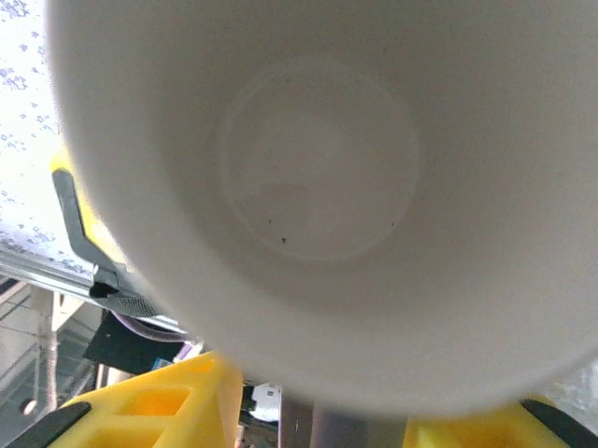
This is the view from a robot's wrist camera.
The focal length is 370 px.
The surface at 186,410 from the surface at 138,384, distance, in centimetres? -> Around 1.6 centimetres, point to point.
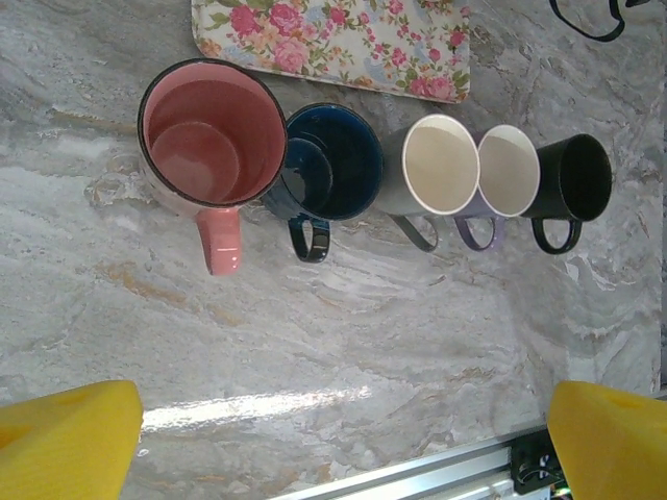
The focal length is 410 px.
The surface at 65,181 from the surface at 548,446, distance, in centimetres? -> Around 61.3 centimetres, point to point.
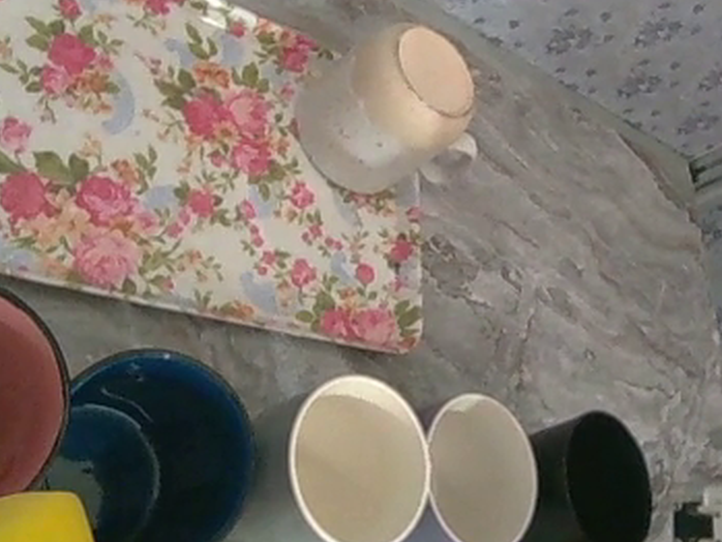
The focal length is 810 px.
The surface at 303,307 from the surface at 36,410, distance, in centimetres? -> Around 21.9 centimetres, point to point.
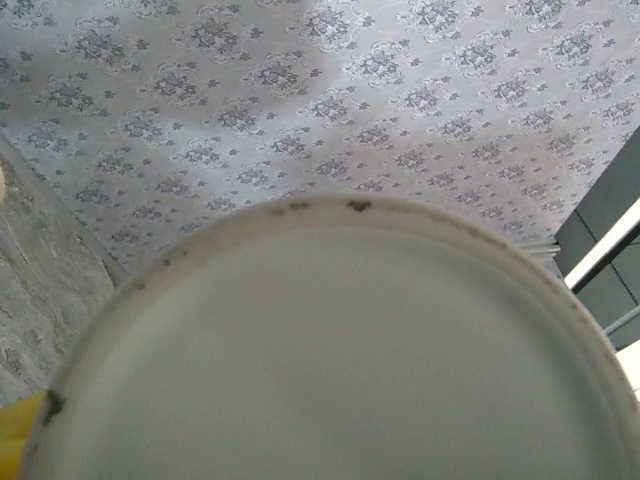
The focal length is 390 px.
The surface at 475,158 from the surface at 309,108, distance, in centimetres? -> Around 30.4 centimetres, point to point.
